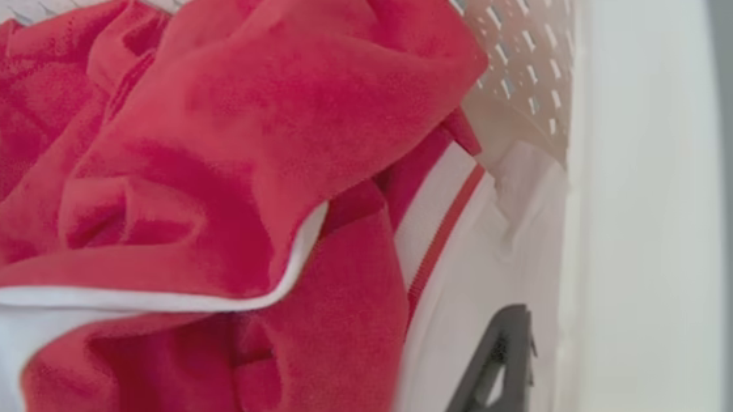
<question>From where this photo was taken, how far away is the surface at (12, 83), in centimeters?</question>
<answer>21.8</answer>
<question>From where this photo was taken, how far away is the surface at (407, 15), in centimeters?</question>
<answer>14.5</answer>
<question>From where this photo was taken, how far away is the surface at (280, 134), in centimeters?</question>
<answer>12.5</answer>
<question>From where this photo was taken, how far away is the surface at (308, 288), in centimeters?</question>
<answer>13.4</answer>
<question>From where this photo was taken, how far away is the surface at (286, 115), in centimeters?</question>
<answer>12.6</answer>
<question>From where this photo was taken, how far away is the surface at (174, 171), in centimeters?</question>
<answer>12.9</answer>
